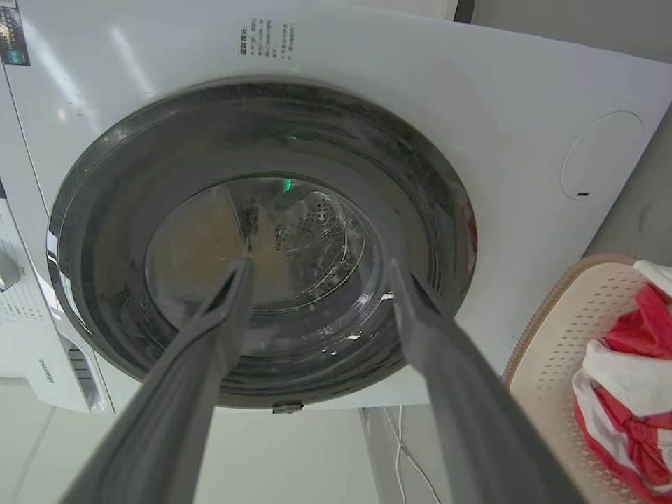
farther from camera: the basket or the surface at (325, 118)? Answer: Measured from the camera, the farther of the basket and the surface at (325, 118) is the basket.
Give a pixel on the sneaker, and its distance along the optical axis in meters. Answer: I'd need a view that shows the sneaker, and this one doesn't.
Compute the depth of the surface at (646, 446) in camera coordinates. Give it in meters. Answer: The depth of the surface at (646, 446) is 0.412 metres.
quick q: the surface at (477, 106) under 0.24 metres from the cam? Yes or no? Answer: No
